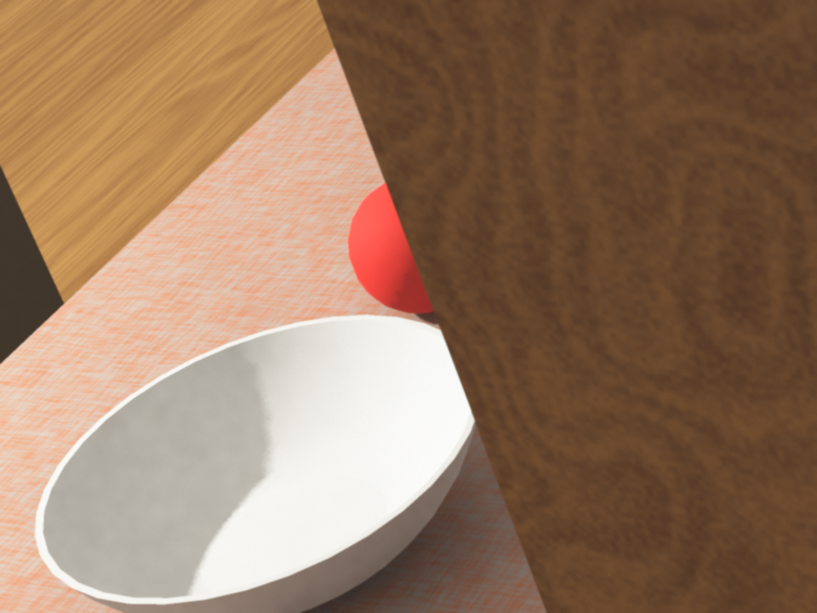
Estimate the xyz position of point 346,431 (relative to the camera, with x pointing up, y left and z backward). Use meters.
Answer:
(-0.050, 0.025, -0.982)

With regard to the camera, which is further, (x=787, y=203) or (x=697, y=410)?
(x=697, y=410)

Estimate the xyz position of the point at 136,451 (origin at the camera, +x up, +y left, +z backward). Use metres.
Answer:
(-0.058, 0.110, -0.982)

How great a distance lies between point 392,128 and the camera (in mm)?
509

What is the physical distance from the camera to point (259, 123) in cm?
130.0

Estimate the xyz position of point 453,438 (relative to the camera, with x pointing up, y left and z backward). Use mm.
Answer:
(-50, -17, -928)

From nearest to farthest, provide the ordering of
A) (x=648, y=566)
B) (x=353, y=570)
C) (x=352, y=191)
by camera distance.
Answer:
1. (x=648, y=566)
2. (x=353, y=570)
3. (x=352, y=191)

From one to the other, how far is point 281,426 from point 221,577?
0.082m

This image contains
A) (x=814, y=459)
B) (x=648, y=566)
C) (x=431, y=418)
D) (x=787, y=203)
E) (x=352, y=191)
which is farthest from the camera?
(x=352, y=191)

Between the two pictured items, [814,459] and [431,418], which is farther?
[431,418]

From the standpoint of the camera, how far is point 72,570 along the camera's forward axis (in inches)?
35.84

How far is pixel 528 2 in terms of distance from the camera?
46.9 cm

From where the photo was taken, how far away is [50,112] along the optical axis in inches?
121.85

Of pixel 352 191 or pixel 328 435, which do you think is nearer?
pixel 328 435

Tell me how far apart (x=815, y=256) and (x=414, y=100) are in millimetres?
90

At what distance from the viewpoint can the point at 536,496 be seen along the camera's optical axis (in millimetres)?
554

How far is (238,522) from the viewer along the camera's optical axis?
965 millimetres

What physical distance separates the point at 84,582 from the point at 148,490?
0.258 feet

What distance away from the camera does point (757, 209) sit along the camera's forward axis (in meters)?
0.468

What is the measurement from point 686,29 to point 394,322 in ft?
1.728

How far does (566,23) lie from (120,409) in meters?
0.547

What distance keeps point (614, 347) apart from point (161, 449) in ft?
1.636

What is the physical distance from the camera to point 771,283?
0.477 meters
